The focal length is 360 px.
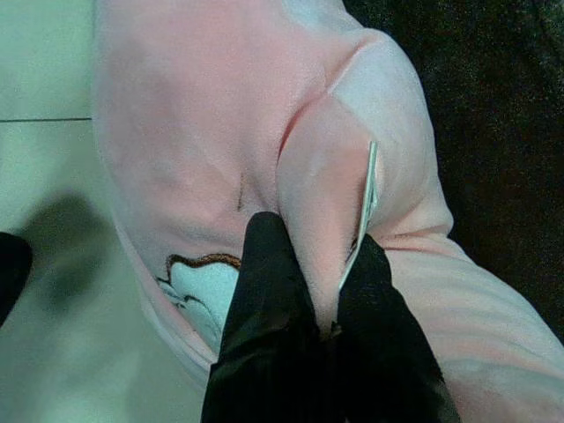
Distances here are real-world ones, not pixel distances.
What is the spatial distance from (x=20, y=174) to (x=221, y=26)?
1.458 ft

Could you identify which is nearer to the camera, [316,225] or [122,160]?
[316,225]

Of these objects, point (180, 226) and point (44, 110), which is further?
point (44, 110)

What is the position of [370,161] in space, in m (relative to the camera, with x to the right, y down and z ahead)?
(0.019, -0.010, 0.077)

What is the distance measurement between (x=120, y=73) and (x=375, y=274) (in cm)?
12.1

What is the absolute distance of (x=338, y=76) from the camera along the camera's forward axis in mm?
101

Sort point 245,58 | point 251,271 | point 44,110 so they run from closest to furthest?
point 251,271 → point 245,58 → point 44,110

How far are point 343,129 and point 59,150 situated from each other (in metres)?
0.470

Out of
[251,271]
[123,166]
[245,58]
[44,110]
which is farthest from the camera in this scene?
[44,110]

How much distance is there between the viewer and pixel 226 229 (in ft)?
0.356

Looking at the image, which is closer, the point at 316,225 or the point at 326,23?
the point at 316,225

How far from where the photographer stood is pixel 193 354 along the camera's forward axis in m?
0.146

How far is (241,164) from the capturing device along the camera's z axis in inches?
4.08

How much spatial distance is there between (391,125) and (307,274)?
5.2 centimetres

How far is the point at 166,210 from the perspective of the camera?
12.0 centimetres

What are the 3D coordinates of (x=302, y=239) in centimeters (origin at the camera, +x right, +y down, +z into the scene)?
(0.4, 0.6, 6.9)

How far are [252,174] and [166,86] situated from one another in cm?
4.5

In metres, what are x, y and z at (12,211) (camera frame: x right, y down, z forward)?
(-0.326, 0.005, 0.429)

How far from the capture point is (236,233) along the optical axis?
4.23 inches

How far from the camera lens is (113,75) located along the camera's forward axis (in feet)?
0.447

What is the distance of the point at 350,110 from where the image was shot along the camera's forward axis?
9.0cm

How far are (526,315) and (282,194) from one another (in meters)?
0.095

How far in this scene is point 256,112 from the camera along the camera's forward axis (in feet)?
0.330
